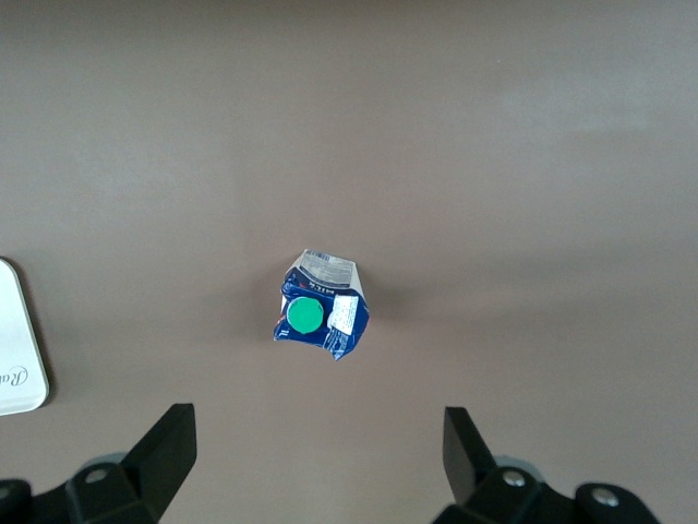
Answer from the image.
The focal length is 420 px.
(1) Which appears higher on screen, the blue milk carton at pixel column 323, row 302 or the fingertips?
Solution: the blue milk carton at pixel column 323, row 302
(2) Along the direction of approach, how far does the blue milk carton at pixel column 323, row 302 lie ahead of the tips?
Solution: 22.7 cm
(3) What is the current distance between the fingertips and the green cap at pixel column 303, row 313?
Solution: 22.7 cm
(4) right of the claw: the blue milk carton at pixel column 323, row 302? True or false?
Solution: false
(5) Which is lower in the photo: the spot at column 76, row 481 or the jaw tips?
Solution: the spot at column 76, row 481
